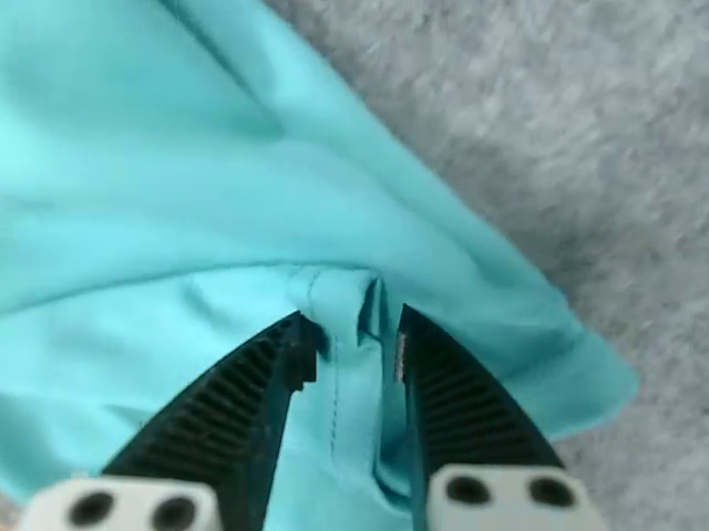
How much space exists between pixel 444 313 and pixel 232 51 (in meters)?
0.08

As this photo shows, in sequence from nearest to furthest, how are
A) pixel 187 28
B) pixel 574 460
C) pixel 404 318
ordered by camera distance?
pixel 187 28, pixel 404 318, pixel 574 460

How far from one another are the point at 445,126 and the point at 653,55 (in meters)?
0.04

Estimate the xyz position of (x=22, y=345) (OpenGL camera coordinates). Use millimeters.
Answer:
(-94, -25, -147)

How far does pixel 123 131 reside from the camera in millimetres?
117

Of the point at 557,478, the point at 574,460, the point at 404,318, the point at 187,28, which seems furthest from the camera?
the point at 574,460

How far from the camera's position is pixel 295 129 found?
113 millimetres

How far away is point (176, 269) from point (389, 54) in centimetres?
7.5

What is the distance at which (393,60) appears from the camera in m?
0.11

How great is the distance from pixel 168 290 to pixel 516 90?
98 mm

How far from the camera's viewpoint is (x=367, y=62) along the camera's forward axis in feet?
0.36

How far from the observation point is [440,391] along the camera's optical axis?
0.10m

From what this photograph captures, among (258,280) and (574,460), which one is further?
(574,460)

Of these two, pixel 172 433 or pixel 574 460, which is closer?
pixel 172 433

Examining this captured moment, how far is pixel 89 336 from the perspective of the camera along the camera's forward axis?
0.14 meters

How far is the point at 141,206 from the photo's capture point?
123mm

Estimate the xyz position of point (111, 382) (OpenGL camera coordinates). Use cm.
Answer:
(-6.9, -3.6, -14.7)

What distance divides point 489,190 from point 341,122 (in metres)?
0.04

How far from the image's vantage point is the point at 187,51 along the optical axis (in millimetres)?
107

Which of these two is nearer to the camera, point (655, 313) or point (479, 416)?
point (479, 416)

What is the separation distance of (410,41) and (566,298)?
78 mm

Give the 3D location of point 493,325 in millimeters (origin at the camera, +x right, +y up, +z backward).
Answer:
(37, -17, -127)

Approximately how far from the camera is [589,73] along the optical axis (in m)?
0.11
